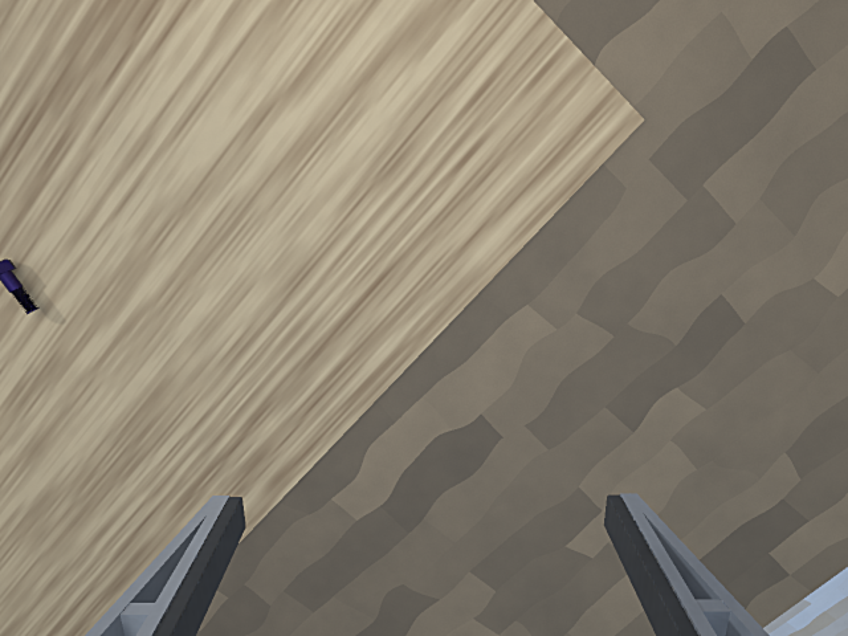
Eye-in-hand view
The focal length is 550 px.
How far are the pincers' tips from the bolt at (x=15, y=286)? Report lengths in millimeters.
Approximately 327 millimeters
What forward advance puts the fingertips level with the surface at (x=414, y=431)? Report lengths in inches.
Approximately 9 inches
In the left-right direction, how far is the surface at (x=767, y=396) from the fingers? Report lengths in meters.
Right 0.22 meters
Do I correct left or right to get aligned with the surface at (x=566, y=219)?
Right
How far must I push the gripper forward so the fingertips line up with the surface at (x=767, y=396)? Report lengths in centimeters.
Approximately 23 centimeters
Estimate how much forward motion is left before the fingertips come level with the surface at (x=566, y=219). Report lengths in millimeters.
Approximately 233 millimeters
